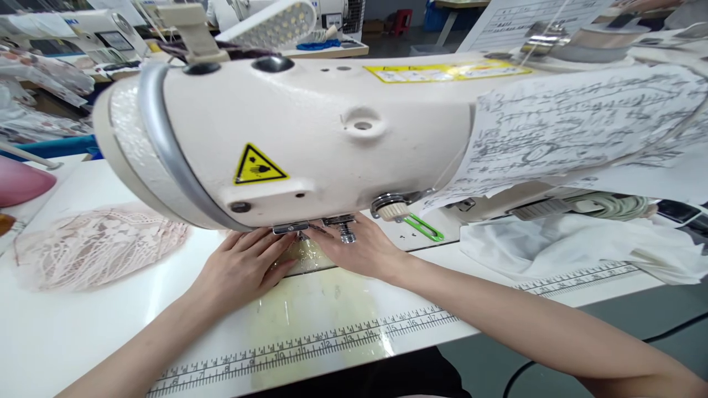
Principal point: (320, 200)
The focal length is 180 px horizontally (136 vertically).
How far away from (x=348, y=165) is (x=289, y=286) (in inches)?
9.37

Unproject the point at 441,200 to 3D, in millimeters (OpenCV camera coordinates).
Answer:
(91, 0, 132)

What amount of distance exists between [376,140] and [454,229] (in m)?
0.29

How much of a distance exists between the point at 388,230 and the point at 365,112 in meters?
0.25

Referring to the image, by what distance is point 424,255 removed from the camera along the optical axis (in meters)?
0.26

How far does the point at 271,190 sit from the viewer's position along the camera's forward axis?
0.07 metres

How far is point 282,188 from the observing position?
0.07m

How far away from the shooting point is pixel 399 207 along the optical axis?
87 millimetres

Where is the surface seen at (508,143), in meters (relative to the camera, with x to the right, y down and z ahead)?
(0.085, -0.034, 0.079)

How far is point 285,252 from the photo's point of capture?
0.853ft

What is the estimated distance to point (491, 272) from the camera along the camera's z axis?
0.769 ft

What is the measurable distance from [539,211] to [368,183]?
0.817 feet

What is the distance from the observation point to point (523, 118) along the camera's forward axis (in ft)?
0.24

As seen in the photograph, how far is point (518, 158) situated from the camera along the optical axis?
0.284 ft

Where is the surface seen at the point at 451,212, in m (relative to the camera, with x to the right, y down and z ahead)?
(0.216, 0.025, 0.291)

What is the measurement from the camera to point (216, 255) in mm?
222
